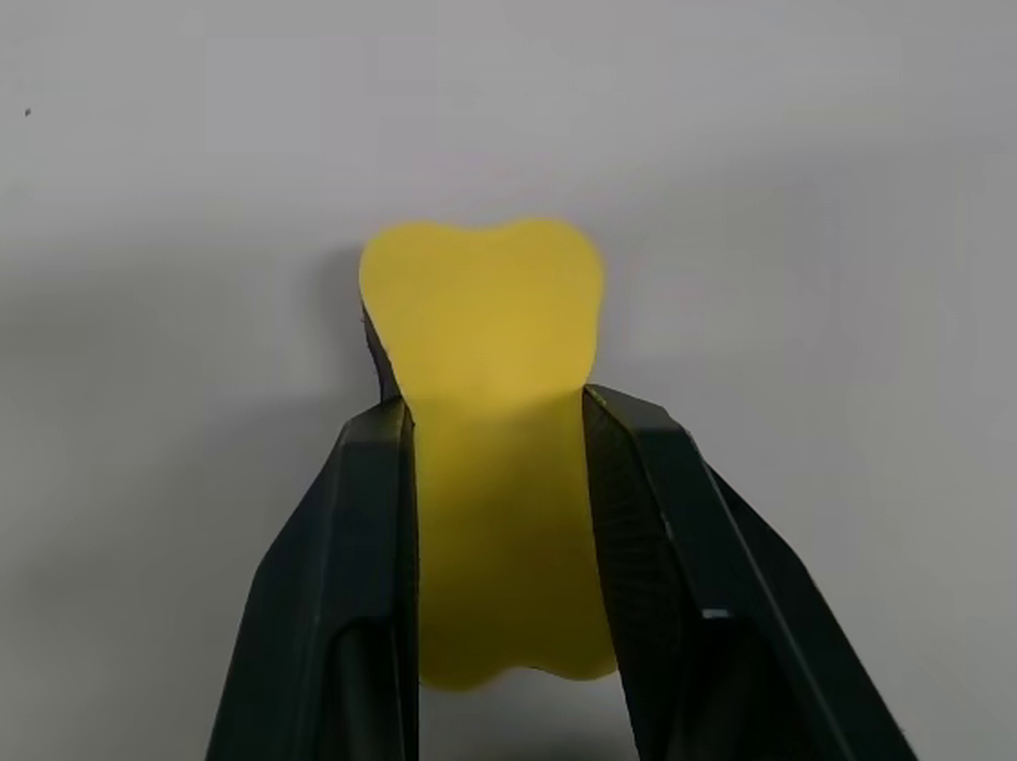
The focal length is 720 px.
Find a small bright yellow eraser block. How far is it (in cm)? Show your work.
Pixel: (492, 464)
Edges: (480, 226), (495, 675)
Apparent size = √((495 - 480)² + (675 - 226)²) = 449 px
Physical size ≈ 6.2 cm
Distance = focal length × physical size / apparent size = 720 × 6.2 / 449 = 9.9 cm
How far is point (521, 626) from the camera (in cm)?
9.0
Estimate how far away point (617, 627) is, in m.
0.078
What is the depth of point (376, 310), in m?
0.099
